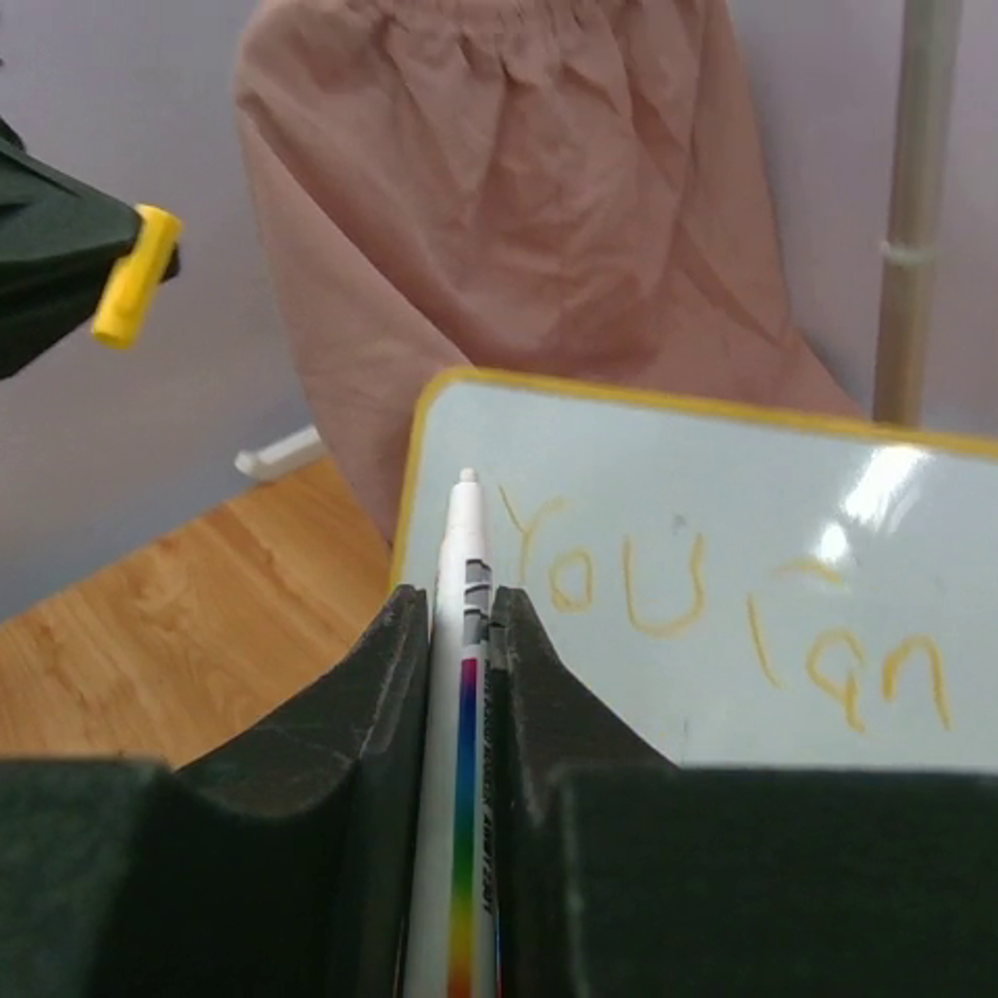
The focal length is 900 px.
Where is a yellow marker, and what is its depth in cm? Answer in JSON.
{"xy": [138, 271], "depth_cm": 23.6}
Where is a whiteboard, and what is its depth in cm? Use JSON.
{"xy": [843, 593], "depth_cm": 33.3}
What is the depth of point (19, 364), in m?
0.272
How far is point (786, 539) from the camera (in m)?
0.344
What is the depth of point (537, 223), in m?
0.586
